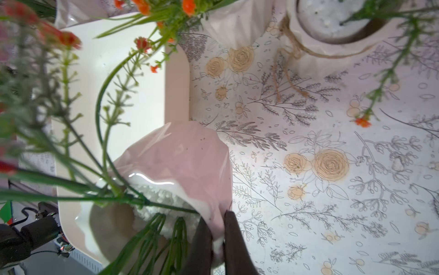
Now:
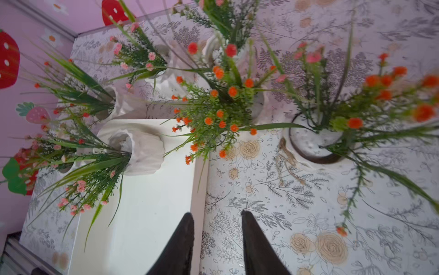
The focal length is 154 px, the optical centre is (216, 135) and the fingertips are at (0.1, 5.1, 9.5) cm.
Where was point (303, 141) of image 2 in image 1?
[317, 19]
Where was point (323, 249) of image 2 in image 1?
[320, 167]
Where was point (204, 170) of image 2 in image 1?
[185, 90]
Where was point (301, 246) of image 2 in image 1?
[295, 166]
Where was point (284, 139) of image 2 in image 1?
[288, 15]
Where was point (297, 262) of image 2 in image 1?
[289, 182]
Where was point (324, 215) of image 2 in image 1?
[327, 132]
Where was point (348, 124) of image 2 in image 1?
out of view
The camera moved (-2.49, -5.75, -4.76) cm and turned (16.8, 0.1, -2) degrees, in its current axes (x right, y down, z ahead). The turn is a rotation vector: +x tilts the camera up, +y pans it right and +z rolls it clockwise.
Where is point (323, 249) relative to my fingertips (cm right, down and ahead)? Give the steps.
Same point in image 1: (320, 167)
Lens distortion: small, but non-square pixels can throw off triangulation
Depth ~ 23.0 cm
Right of the camera ~ 16.0 cm
Down from the camera ~ 16.0 cm
From the fingertips = (right, down, depth) - fingertips = (16.0, 16.0, 23.0) - (0.1, 5.1, 9.5) = (15.9, 10.9, 13.5) cm
If I closed now, would that point be between the fingertips? no
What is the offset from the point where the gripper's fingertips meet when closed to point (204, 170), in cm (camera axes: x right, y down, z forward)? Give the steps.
Same point in image 1: (185, 90)
Lens distortion: small, but non-square pixels can throw off triangulation
Depth ~ 29.4 cm
Right of the camera ~ -2.3 cm
Down from the camera ~ 6.3 cm
From the fingertips = (right, down, depth) - fingertips = (-2.3, 6.3, 29.4) - (0.1, 5.1, 9.5) = (-2.4, 1.2, 19.9) cm
If I closed now, would that point be between the fingertips? no
